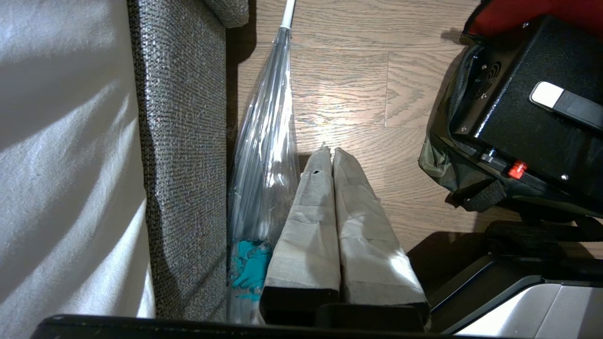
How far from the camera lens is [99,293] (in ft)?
0.66

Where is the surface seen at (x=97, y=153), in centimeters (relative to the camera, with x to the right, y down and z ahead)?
(-13.1, -1.1, 19.8)

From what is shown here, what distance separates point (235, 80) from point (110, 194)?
1.413 ft

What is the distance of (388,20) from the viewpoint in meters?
0.57

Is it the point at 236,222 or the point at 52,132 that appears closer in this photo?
the point at 52,132

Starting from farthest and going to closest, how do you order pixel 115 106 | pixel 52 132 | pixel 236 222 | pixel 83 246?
pixel 236 222 > pixel 115 106 > pixel 83 246 > pixel 52 132

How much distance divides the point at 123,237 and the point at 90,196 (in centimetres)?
4.9

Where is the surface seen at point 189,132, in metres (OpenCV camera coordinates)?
(-0.119, -0.042, 0.330)

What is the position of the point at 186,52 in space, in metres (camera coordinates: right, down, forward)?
(-0.118, -0.124, 0.319)

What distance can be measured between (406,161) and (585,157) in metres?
0.26

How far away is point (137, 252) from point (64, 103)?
0.12 m

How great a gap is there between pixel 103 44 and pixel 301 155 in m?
0.42

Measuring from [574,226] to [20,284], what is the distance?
0.71 meters

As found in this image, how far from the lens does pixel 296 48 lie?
0.58m

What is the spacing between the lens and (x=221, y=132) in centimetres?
45.0

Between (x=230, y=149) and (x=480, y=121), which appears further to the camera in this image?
(x=230, y=149)

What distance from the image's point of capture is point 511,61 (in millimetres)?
413

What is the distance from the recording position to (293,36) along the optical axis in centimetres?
58.0

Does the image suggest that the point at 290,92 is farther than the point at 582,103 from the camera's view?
Yes

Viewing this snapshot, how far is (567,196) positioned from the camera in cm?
45.0

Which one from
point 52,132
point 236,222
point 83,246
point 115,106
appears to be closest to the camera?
point 52,132

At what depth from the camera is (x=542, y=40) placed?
0.40m

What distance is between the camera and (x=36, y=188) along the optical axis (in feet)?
0.51
